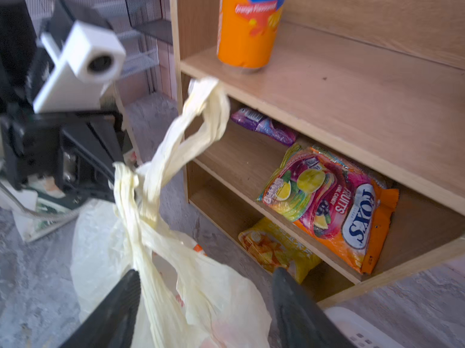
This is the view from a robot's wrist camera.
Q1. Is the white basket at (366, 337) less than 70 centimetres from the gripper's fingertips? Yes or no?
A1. yes

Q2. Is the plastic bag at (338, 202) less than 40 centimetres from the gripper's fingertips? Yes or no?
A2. yes

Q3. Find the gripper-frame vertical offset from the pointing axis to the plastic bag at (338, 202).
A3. down by 7.5 centimetres

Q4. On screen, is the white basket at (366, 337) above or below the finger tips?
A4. below

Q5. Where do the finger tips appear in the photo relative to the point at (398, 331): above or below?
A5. above

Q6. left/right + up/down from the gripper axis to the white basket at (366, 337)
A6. right by 21.7 centimetres, then down by 22.5 centimetres

